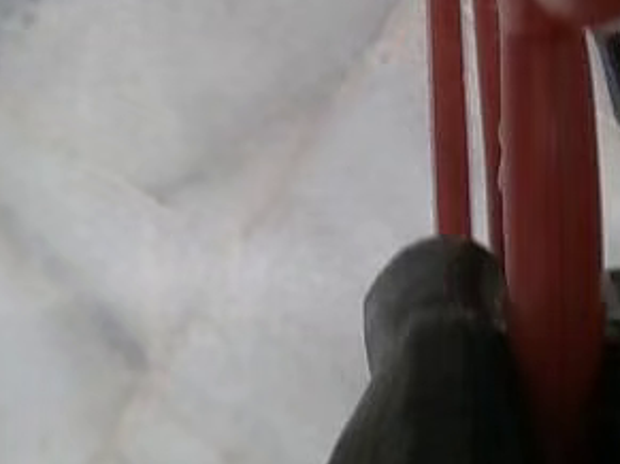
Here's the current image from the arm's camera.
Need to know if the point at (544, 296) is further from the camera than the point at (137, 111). Nope
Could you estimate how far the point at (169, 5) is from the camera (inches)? 23.9 in
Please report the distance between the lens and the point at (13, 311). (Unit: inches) 28.4 in
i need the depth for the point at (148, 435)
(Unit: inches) 28.7 in
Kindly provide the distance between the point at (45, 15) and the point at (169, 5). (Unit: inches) 3.5 in
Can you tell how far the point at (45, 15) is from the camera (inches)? 24.9 in
